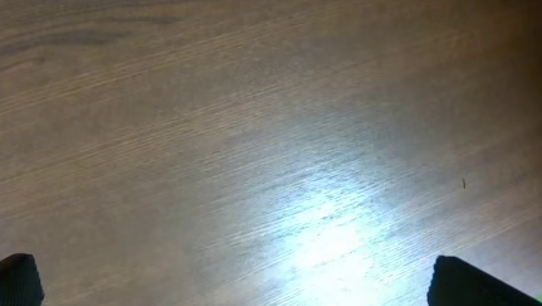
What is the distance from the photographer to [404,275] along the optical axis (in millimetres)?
419

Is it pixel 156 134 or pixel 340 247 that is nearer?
pixel 156 134

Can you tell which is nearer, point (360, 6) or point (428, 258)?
point (360, 6)

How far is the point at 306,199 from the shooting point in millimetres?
366

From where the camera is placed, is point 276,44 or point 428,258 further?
point 428,258

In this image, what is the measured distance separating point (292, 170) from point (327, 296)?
0.128 meters

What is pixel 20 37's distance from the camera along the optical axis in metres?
0.265

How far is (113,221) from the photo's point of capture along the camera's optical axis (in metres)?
0.314

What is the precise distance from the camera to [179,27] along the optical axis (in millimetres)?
299

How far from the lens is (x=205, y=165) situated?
0.329 meters

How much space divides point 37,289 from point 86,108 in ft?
0.731

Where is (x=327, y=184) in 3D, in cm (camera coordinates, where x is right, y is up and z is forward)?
(4.9, -2.7, 37.0)

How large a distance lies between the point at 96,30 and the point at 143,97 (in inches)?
2.34

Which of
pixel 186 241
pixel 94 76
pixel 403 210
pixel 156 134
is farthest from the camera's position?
pixel 403 210

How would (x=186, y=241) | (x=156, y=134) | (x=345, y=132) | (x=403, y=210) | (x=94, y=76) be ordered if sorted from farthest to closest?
1. (x=403, y=210)
2. (x=345, y=132)
3. (x=186, y=241)
4. (x=156, y=134)
5. (x=94, y=76)

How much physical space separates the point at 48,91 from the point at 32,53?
0.029 meters

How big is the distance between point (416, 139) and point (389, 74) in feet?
0.223

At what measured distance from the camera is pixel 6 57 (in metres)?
0.265

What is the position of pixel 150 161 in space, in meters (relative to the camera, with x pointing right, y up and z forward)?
(-0.095, -0.007, 0.314)

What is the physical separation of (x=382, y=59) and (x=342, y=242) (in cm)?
16.8

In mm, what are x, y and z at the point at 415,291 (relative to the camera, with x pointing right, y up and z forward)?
(142, -136, 429)

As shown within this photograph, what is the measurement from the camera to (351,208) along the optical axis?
38.4 cm

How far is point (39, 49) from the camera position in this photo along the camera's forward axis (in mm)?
271
